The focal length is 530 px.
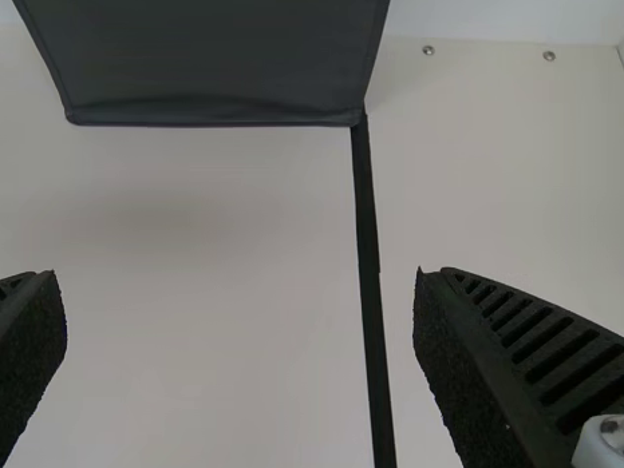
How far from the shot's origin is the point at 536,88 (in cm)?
59.8

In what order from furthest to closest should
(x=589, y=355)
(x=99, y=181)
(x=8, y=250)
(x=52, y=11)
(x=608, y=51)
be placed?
(x=608, y=51) > (x=99, y=181) > (x=8, y=250) > (x=52, y=11) > (x=589, y=355)

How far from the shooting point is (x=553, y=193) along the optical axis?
0.54 m

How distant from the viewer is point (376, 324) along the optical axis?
452 mm

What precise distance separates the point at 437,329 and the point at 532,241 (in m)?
0.44

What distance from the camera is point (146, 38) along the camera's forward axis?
1.385ft

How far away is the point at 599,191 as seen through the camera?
0.54 metres

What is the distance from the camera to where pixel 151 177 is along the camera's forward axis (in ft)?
1.63

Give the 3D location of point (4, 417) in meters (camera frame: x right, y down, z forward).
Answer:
(-0.052, 0.031, 0.085)

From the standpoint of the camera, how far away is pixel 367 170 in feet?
1.72

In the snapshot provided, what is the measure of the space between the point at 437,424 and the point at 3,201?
16.89 inches

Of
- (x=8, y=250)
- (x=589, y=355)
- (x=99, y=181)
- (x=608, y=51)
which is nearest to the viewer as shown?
(x=589, y=355)

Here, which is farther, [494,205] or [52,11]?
[494,205]

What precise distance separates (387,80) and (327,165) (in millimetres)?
132

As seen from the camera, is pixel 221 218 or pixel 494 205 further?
pixel 494 205

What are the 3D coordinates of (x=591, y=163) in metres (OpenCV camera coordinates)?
(0.285, -0.072, 0.557)

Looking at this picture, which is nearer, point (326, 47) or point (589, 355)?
point (589, 355)

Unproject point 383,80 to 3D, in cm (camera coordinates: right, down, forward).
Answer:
(7.7, -16.6, 58.1)

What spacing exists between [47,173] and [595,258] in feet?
1.72

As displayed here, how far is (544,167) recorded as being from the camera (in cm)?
54.8

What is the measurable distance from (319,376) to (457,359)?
347 mm

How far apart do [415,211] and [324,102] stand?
5.46 inches

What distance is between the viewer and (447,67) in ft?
1.97
